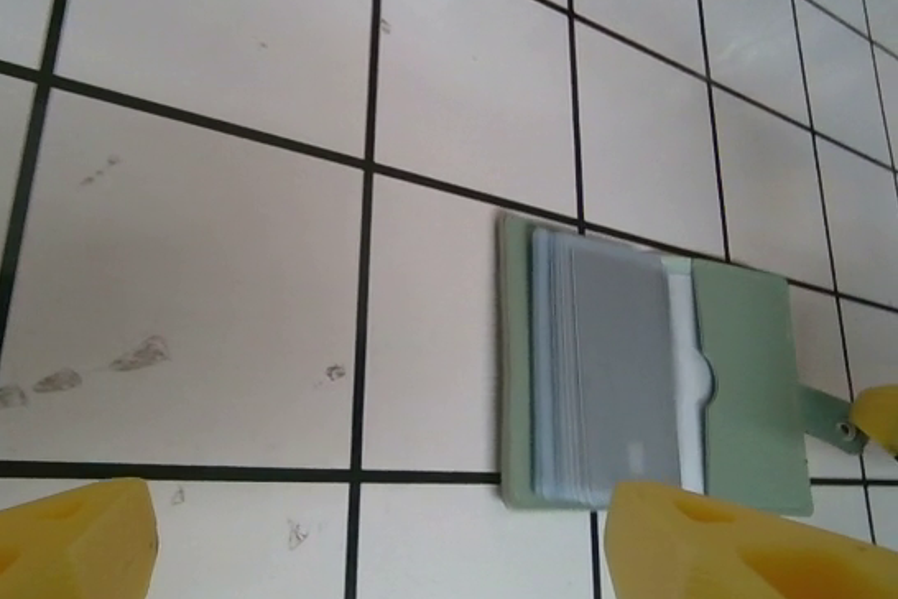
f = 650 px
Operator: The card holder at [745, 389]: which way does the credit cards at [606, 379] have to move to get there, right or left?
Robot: right
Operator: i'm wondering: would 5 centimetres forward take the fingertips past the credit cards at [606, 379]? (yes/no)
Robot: no
